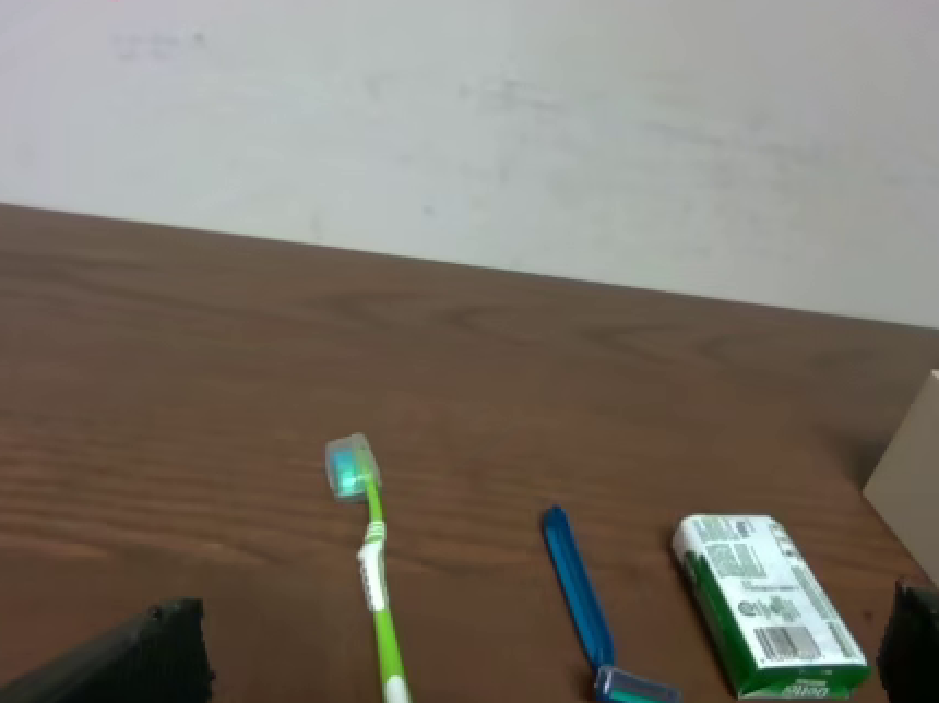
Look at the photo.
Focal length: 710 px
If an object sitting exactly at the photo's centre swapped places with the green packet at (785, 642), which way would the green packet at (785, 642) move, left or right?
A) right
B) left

B

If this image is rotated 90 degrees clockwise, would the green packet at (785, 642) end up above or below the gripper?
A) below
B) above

A

